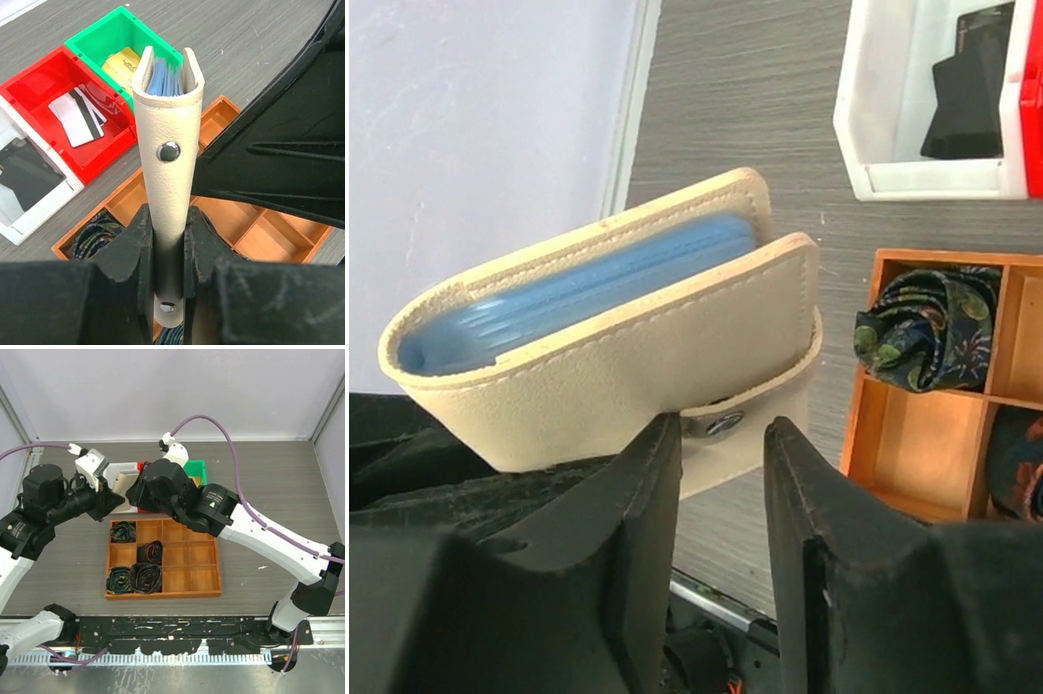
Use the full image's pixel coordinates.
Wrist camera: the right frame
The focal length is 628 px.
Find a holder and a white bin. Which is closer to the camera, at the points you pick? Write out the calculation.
Holder: pixel (620, 333), depth: about 11.0 cm
White bin: pixel (880, 131), depth: about 45.9 cm
Depths: 11.0 < 45.9
Closer: holder
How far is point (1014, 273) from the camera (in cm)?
39.1
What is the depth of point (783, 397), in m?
0.149
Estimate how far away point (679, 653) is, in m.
0.493
